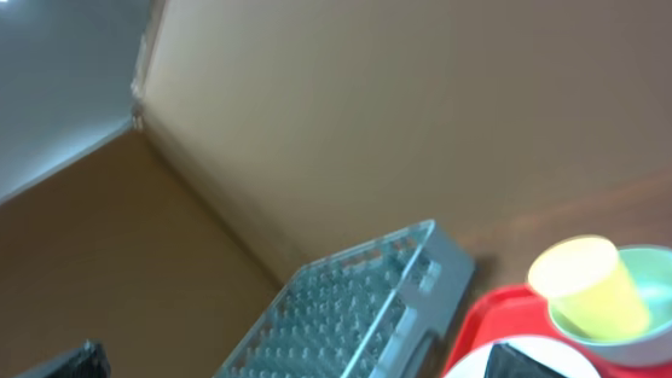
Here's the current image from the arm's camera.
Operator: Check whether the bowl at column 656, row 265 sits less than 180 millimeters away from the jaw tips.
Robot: No.
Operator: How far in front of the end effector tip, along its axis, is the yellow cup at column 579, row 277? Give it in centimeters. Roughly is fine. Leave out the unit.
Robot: 23
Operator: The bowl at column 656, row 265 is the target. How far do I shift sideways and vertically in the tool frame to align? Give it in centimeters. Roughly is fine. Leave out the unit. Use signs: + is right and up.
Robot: 34, -12
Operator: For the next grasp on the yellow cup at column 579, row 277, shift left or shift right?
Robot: right
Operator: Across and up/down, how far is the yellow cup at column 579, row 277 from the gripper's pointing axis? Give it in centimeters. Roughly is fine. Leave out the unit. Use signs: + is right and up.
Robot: 26, -13
